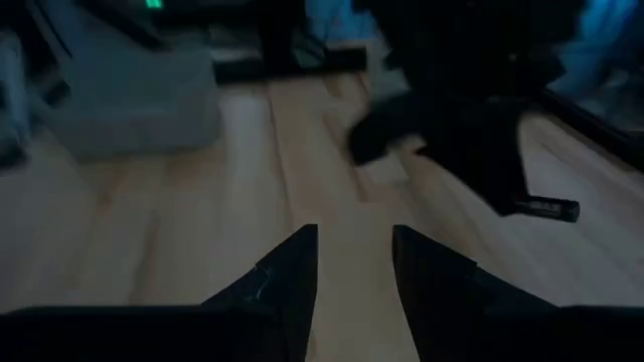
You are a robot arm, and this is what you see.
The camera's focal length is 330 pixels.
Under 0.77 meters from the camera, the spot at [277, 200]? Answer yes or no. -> yes
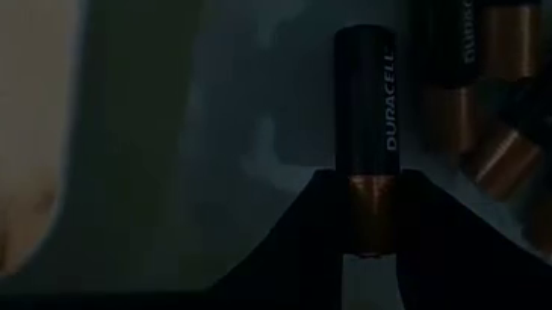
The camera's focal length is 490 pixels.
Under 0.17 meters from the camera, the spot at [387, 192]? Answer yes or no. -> yes
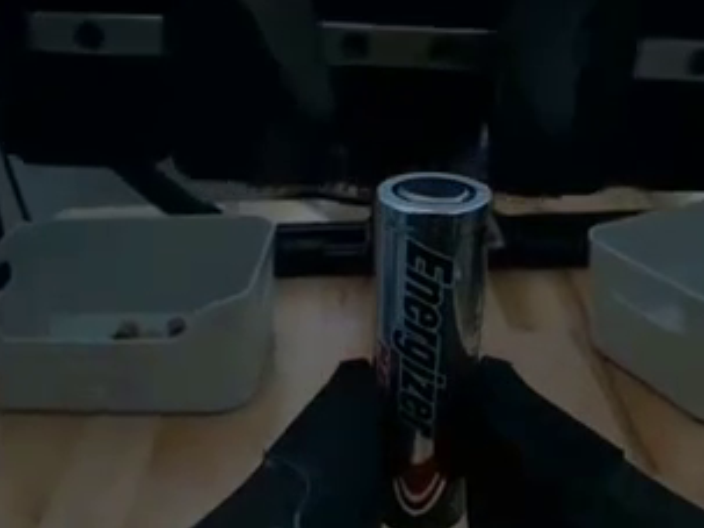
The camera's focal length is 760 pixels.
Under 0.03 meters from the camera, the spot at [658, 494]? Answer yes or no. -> no
